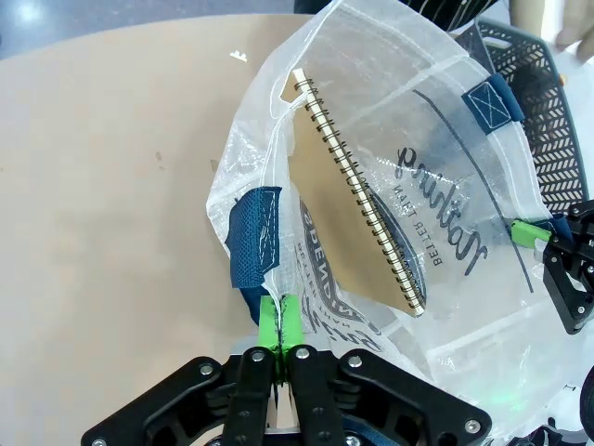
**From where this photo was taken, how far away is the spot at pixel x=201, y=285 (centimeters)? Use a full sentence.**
The camera is separated from the spot at pixel x=201, y=285 by 33.2 cm.

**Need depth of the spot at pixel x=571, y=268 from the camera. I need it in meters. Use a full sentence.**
From the viewpoint of this photo, the spot at pixel x=571, y=268 is 0.196 m away.

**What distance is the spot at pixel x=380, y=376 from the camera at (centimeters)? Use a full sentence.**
Looking through the camera, the spot at pixel x=380, y=376 is about 9.3 cm away.

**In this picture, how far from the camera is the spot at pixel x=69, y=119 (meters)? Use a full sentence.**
The spot at pixel x=69, y=119 has a depth from the camera of 0.293 m.

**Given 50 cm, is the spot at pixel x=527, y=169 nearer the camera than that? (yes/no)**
yes

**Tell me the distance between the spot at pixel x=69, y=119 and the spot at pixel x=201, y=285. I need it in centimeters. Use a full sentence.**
A straight line from the spot at pixel x=69, y=119 to the spot at pixel x=201, y=285 would be 23.5 cm long.

